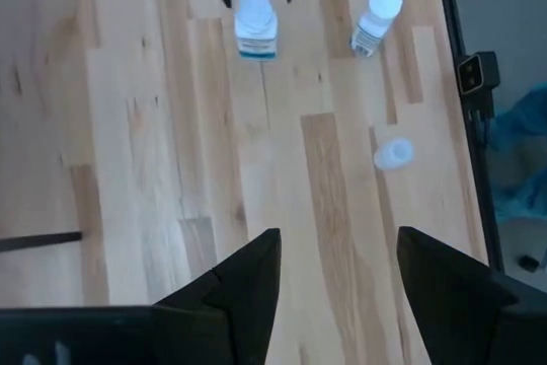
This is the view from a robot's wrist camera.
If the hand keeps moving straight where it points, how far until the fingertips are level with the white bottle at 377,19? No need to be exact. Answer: 33 cm.
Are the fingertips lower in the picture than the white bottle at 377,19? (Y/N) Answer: Y.
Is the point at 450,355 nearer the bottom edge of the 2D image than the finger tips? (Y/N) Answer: Y.
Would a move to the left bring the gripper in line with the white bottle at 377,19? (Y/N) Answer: N.
